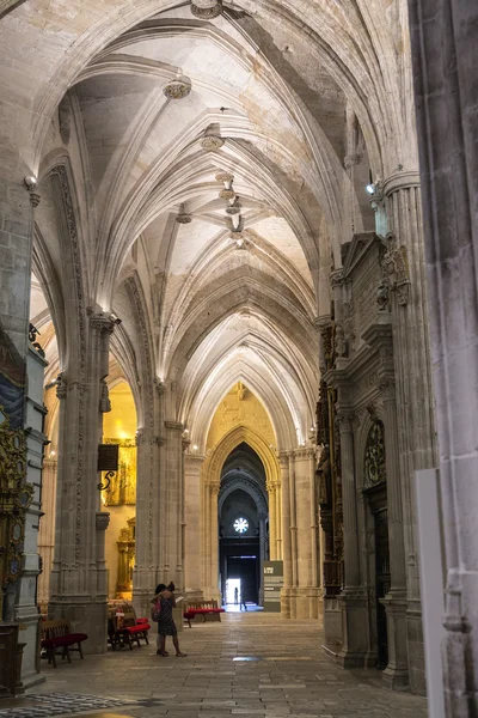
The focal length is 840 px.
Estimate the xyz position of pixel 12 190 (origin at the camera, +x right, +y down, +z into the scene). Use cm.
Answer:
(-313, -232, 1162)

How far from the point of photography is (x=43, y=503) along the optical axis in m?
28.4

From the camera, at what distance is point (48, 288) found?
17828 millimetres

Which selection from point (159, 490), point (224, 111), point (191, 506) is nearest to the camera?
point (224, 111)

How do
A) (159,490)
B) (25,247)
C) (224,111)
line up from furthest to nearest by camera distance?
(159,490) > (224,111) > (25,247)

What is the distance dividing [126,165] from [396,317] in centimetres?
934

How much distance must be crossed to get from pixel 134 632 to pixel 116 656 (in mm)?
1562

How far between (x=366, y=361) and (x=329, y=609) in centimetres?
539

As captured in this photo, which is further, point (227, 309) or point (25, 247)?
point (227, 309)

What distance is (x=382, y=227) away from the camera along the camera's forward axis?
11008 millimetres

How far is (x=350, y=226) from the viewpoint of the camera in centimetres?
1455

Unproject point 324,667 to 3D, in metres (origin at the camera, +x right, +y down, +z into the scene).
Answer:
(1.32, 4.76, 13.01)

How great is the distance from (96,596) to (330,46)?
1081cm

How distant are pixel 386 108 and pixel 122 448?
24.4 metres

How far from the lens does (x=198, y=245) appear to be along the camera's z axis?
24578mm

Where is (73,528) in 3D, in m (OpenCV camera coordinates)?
(-3.22, 3.29, 16.36)

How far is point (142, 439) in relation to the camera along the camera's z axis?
2538 cm

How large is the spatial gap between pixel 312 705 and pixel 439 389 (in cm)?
600

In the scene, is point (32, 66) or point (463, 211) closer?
point (463, 211)

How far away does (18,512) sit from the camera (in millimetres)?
10508

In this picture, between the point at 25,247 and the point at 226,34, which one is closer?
the point at 25,247

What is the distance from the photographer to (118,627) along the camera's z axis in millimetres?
17484

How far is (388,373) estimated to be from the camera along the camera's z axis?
11062mm
